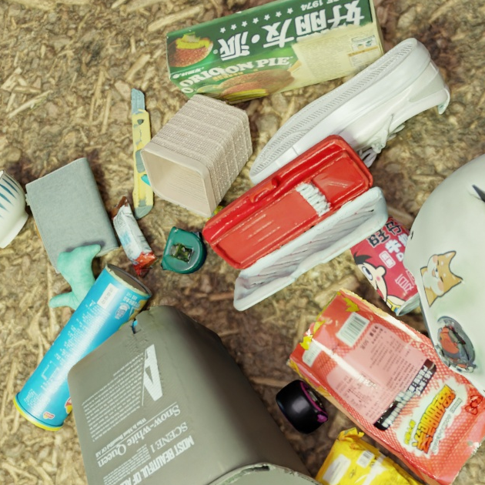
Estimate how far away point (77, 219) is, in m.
0.927
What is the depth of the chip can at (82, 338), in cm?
88.5
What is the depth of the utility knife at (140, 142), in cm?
94.0
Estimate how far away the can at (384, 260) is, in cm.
76.0
